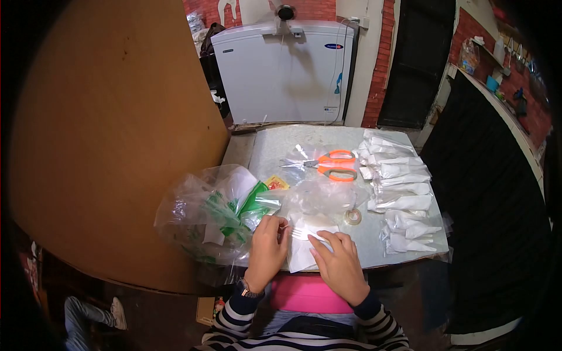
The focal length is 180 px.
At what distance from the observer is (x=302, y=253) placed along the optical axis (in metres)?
0.337

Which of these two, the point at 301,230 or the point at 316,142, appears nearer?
the point at 301,230

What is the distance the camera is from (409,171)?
35.4cm

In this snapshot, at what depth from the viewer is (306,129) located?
0.561 meters

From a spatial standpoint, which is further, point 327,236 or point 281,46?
point 281,46

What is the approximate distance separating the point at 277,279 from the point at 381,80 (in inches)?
42.96

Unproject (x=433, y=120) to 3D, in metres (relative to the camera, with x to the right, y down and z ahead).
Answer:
(1.123, -0.414, 0.923)

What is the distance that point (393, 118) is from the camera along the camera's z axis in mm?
1059

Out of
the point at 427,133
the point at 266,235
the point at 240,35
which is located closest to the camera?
the point at 266,235

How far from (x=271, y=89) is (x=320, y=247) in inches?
46.94

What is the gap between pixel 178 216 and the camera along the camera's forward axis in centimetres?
22.7

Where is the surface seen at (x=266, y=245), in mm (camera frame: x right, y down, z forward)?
(-25, 114, 285)

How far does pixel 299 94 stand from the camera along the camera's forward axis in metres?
1.245

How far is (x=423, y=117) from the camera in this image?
97.8 cm

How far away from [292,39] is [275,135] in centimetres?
78.4

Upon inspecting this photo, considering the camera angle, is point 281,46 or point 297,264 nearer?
point 297,264

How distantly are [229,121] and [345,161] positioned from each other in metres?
1.274

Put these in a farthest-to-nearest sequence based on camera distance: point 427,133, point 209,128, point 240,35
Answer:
1. point 427,133
2. point 240,35
3. point 209,128

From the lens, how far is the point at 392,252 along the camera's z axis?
0.310 metres

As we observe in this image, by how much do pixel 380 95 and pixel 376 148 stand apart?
73.1 centimetres

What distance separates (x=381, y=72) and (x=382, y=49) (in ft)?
0.487

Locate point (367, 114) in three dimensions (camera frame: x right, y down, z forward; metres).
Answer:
(0.563, -0.409, 1.034)

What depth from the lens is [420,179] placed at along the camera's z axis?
0.343 m
